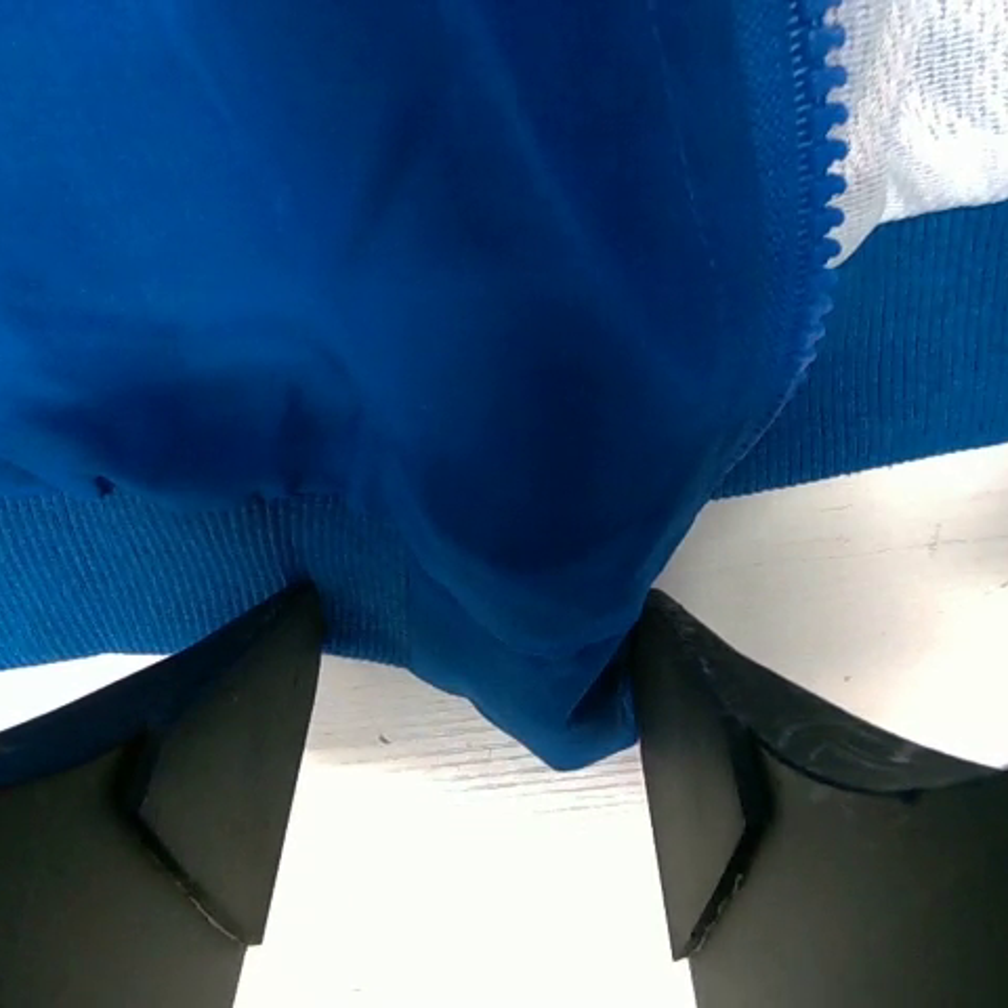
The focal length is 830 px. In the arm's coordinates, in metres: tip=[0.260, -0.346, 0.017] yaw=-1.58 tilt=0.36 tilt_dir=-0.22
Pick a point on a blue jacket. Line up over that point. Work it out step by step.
Blue jacket: at (517, 421)
Where the gripper would land: (471, 604)
Offset right in the image ≈ 0.007 m
Offset up in the image ≈ 0.045 m
Image right, in the arm's axes = (cos(yaw), sin(yaw)) = (cos(-1.58), sin(-1.58)) = (-0.009, -1.000)
Image up, in the arm's axes = (-sin(yaw), cos(yaw)) = (1.000, -0.009)
Move = offset right × image right + offset up × image up = 0.007 × (-0.009, -1.000) + 0.045 × (1.000, -0.009) = (0.045, -0.007) m
Goal = tip + move = (0.260, -0.346) + (0.045, -0.007) = (0.305, -0.353) m
Distance to move = √(0.045² + (-0.007)²) = 0.046 m
Lined up before moving (within 0.02 m)? 0.046 ≥ 0.02, so no
